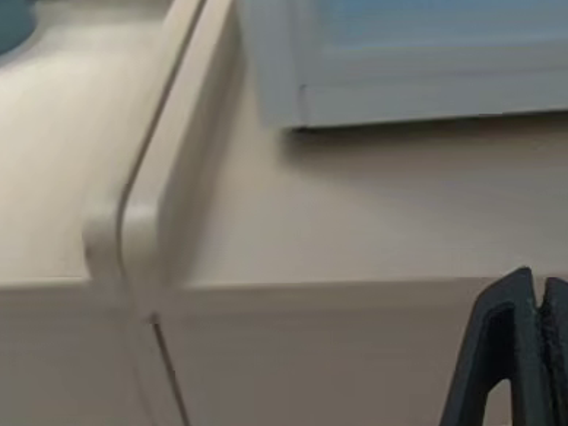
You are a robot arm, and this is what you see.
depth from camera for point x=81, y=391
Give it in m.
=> 0.461 meters
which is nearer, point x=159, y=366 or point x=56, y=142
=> point x=159, y=366
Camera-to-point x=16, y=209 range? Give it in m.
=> 0.473 meters
